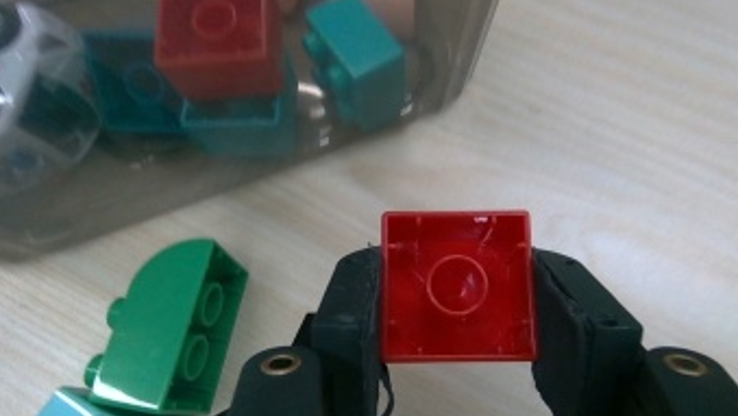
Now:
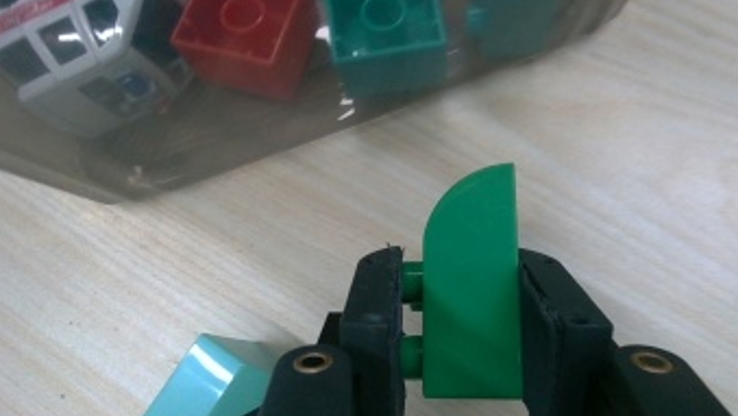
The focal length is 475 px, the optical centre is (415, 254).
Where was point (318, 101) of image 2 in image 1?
[200, 168]
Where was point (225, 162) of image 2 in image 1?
[109, 225]
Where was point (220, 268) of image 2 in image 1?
[100, 324]
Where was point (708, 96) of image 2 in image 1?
[537, 163]
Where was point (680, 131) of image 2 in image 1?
[514, 192]
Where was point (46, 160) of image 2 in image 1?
out of view
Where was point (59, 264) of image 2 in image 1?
out of view
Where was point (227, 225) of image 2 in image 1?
[109, 283]
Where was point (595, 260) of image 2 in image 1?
hidden
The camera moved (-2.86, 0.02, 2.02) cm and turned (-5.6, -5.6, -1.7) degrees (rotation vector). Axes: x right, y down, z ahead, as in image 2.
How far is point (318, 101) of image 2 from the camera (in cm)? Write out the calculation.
Same point in image 1: (200, 168)
Lens distortion: small
Corrected for the turn = (200, 168) rotated by (5.6, 5.6, 1.7) degrees = (253, 118)
Parallax in x = 253 - 318 = -65 px
Pixels from centre = 253 - 415 = -162 px
Depth = (focal length * move right - pixels from centre * move ahead) / parallax = (475 * (-2.86) - (-162) * 2.02) / (-65) = (-1358.5 - (-327.24)) / (-65) = -1031.26 / (-65) = 15.9 cm
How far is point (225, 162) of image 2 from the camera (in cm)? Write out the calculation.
Same point in image 1: (109, 225)
Lens distortion: small
Corrected for the turn = (109, 225) rotated by (5.6, 5.6, 1.7) degrees = (170, 173)
Parallax in x = 170 - 225 = -55 px
Pixels from centre = 170 - 415 = -245 px
Depth = (focal length * move right - pixels from centre * move ahead) / parallax = (475 * (-2.86) - (-245) * 2.02) / (-55) = (-1358.5 - (-494.9)) / (-55) = -863.6 / (-55) = 15.7 cm
